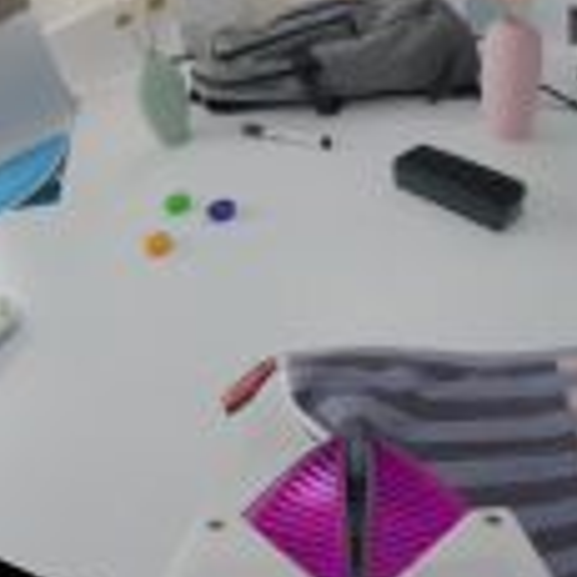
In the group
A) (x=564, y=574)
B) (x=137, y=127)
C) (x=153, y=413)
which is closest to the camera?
(x=564, y=574)

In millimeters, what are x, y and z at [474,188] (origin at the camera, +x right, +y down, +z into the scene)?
(166, -92, 366)

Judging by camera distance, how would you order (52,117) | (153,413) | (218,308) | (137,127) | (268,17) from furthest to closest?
(268,17), (52,117), (137,127), (218,308), (153,413)

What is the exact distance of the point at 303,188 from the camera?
0.468 meters

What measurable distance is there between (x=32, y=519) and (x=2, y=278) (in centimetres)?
32.9

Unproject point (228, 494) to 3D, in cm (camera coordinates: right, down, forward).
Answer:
(-3.9, 12.2, 24.0)

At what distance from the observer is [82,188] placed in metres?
0.586

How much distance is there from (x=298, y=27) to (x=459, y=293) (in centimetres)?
49.5

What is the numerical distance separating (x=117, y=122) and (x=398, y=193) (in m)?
0.616

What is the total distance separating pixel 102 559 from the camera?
0.215 m

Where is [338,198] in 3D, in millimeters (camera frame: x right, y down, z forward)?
(50, -93, 444)

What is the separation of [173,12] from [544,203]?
1.454 metres

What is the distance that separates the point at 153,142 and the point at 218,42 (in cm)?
20.2

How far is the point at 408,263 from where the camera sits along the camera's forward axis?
35.5cm

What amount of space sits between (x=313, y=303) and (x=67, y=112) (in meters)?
1.022

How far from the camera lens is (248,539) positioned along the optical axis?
3.64 inches

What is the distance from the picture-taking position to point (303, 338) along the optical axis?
318 mm

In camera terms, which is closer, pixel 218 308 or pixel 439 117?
pixel 218 308

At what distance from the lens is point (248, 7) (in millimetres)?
2314

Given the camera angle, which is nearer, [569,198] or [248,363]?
[248,363]

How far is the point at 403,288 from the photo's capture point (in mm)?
336

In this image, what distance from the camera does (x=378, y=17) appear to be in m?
0.568

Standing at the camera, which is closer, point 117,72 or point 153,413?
point 153,413
